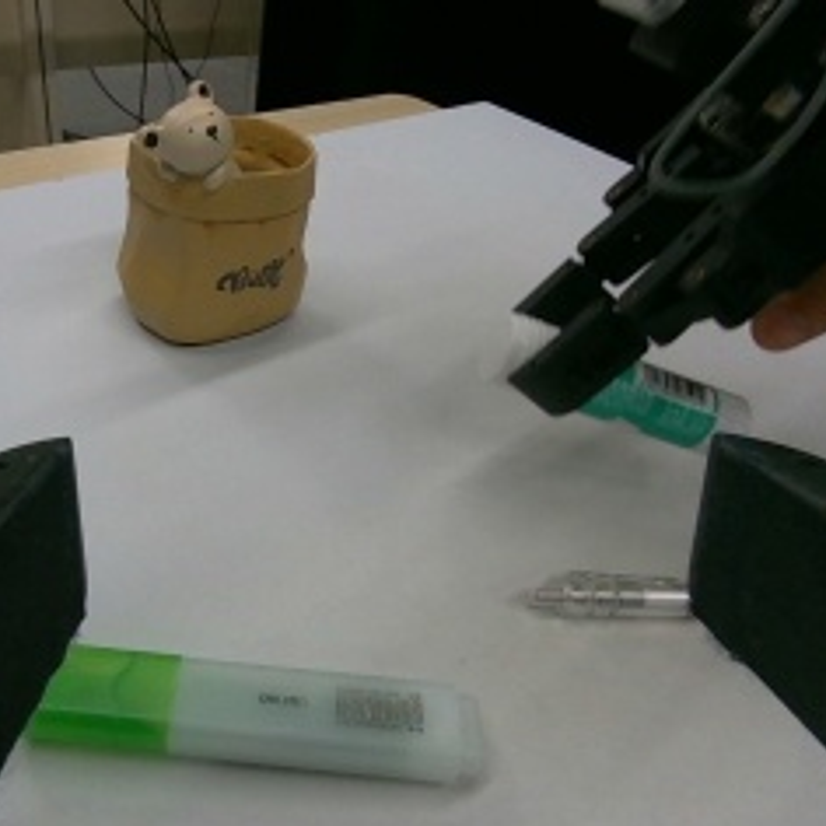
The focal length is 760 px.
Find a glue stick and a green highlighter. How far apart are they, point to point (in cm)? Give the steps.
Glue stick: at (659, 400), depth ≈ 26.0 cm
Green highlighter: at (264, 712), depth ≈ 19.3 cm
Gap across the image ≈ 15.3 cm
Depth gap = 26.0 - 19.3 = 6.7 cm
Straight-line distance = √(gap across the image² + depth gap²) = √(15.3² + 6.7²) = 16.7 cm
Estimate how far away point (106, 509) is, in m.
0.26
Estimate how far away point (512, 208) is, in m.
0.50
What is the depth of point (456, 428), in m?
0.32
